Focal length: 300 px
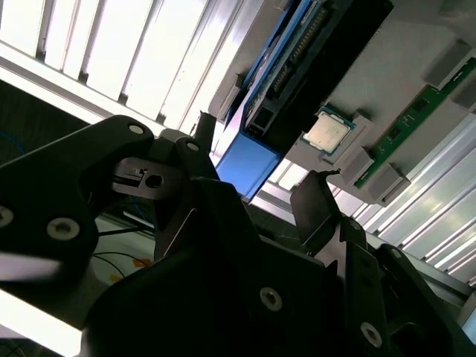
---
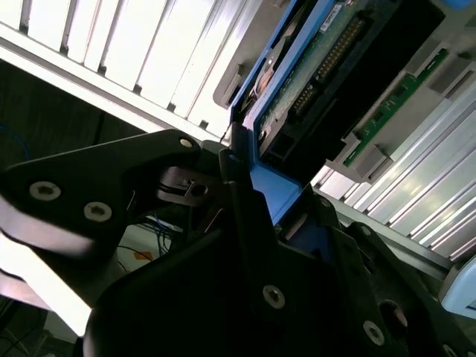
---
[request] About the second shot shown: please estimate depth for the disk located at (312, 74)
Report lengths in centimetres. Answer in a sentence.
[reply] Along the camera's viewing axis, the disk located at (312, 74) is 11.0 cm out.
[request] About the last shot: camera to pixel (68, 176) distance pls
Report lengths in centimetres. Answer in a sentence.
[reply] Looking through the camera, pixel (68, 176) is about 7.3 cm away.
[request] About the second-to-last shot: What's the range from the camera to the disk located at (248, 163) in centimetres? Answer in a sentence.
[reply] The disk located at (248, 163) has a depth from the camera of 13.0 cm.
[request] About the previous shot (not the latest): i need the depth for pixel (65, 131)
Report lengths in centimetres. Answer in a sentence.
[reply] In camera coordinates, pixel (65, 131) has a depth of 120.1 cm.
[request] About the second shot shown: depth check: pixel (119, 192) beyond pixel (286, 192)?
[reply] nope
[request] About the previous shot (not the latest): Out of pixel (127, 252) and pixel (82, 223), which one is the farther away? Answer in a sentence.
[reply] Depth comparison of pixel (127, 252) and pixel (82, 223): the farther is pixel (127, 252).
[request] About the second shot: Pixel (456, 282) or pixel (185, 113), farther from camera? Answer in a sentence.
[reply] Comparing how far pixel (456, 282) and pixel (185, 113) are from the camera, the farther is pixel (456, 282).
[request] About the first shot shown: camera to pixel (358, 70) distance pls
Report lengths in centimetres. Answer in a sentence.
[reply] The estimated depth of pixel (358, 70) from the camera is 24.5 cm.
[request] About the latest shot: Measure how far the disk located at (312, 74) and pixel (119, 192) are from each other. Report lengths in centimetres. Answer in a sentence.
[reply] The real-world distance between the disk located at (312, 74) and pixel (119, 192) is approximately 8.0 cm.
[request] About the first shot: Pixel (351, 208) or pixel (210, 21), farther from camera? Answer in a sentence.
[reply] Seen from the camera, of pixel (351, 208) and pixel (210, 21) the further one is pixel (351, 208).
